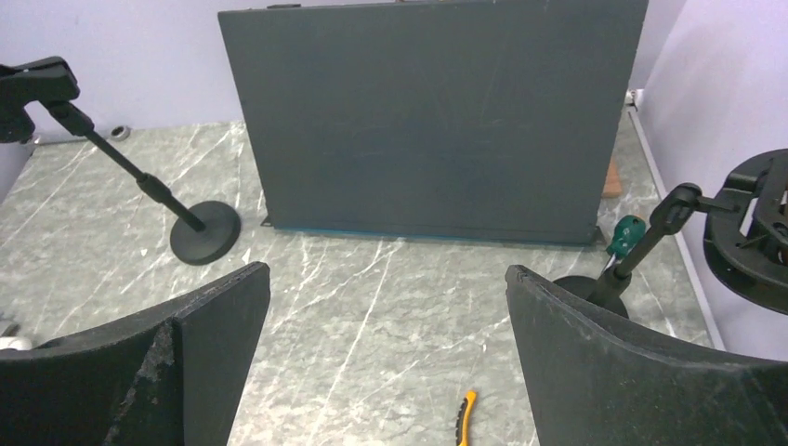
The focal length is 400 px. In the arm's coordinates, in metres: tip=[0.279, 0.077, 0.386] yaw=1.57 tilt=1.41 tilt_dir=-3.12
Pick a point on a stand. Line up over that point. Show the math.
Stand: at (39, 81)
Where the gripper would land: (447, 401)
Gap right in the image ≈ -0.337 m
Gap up in the image ≈ 0.233 m
Image right, in the arm's axes = (cos(yaw), sin(yaw)) = (cos(1.57), sin(1.57)) = (0.001, 1.000)
Image up, in the arm's axes = (-sin(yaw), cos(yaw)) = (-1.000, 0.001)
Move = gap right × image right + gap up × image up = -0.337 × (0.001, 1.000) + 0.233 × (-1.000, 0.001) = (-0.233, -0.337) m
New position = tip + move = (0.279, 0.077) + (-0.233, -0.337) = (0.046, -0.260) m
Distance to move = √((-0.233)² + (-0.337)²) = 0.410 m
Lined up already (within 0.02 m)? 0.410 ≥ 0.02, so no
